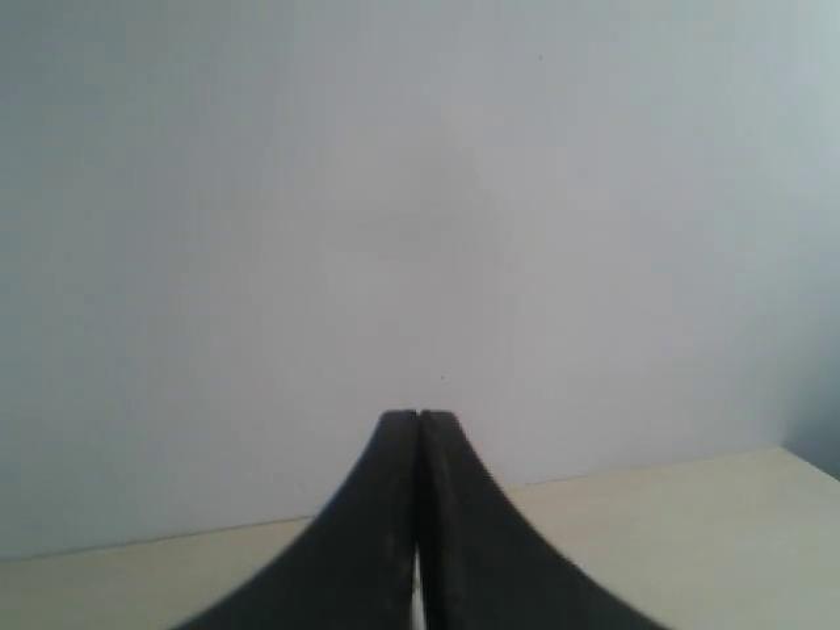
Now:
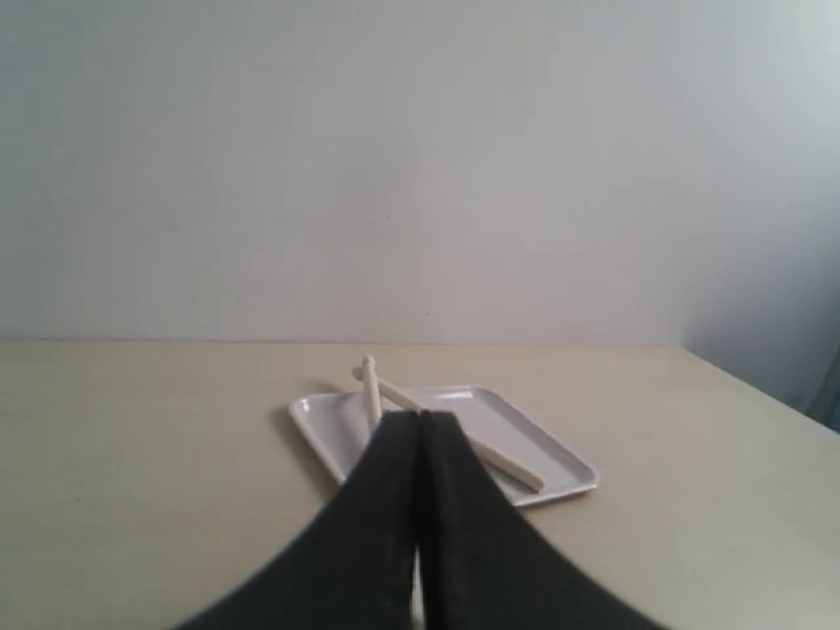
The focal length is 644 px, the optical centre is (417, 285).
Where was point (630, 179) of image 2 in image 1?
[695, 298]
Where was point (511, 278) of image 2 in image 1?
[576, 414]
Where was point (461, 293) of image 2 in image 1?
[524, 436]
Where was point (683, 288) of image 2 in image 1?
[770, 392]
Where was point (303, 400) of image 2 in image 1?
hidden
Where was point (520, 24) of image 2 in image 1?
[555, 180]
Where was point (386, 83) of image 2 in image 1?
[424, 261]
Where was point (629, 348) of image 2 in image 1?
[716, 460]
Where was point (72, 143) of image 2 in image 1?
[134, 373]
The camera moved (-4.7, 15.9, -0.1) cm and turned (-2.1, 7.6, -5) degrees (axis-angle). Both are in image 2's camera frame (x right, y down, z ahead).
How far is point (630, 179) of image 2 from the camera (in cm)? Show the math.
Match in image 1: (695, 298)
Lens distortion: small
With the camera's turn undone = (695, 298) rotated by (2.1, -7.6, 5) degrees = (598, 294)
Shift in y = 294 − 179 = 115 px
Pixels from centre = 294 − 285 = 9 px
Depth = (focal length × move down − pixels from centre × move ahead) / shift = (644 × 15.9 − 9 × (-0.1)) / 115 = (10239.6 − (-0.9)) / 115 = 10240.5 / 115 = 89.0 cm
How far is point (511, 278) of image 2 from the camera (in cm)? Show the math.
Match in image 1: (576, 414)
Lens distortion: small
With the camera's turn undone = (576, 414) rotated by (2.1, -7.6, 5) degrees = (477, 396)
Shift in y = 396 − 278 = 118 px
Pixels from centre = 396 − 285 = 111 px
Depth = (focal length × move down − pixels from centre × move ahead) / shift = (644 × 15.9 − 111 × (-0.1)) / 118 = (10239.6 − (-11.1)) / 118 = 10250.7 / 118 = 86.9 cm
